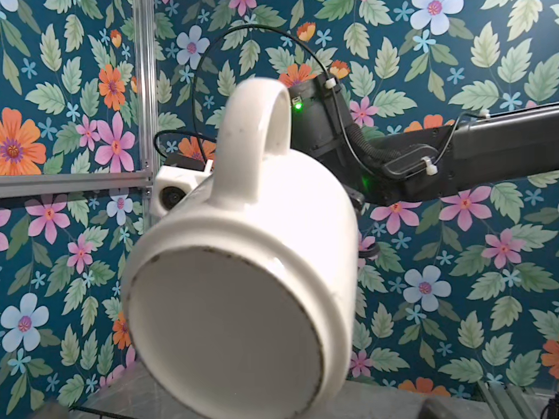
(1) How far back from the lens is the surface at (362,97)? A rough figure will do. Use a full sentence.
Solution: The z-distance from the camera to the surface at (362,97) is 77 centimetres.
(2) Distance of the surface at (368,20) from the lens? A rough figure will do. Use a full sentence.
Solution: The depth of the surface at (368,20) is 75 centimetres.
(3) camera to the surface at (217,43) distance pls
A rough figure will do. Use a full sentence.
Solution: Measured from the camera, the surface at (217,43) is 82 centimetres away.
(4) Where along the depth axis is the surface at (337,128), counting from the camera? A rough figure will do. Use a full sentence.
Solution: In camera coordinates, the surface at (337,128) has a depth of 32 centimetres.
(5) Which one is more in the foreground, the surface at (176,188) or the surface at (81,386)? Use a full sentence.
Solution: Checking the surface at (176,188) against the surface at (81,386), the one with less depth is the surface at (176,188).
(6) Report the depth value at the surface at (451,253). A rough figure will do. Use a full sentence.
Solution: The range from the camera to the surface at (451,253) is 73 centimetres.
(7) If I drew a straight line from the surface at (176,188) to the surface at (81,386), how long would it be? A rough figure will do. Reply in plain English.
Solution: Straight-line distance, the surface at (176,188) to the surface at (81,386): 61 centimetres.
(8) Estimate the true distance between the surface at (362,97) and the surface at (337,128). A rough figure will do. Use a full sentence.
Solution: The 3D distance between the surface at (362,97) and the surface at (337,128) comes to 49 centimetres.
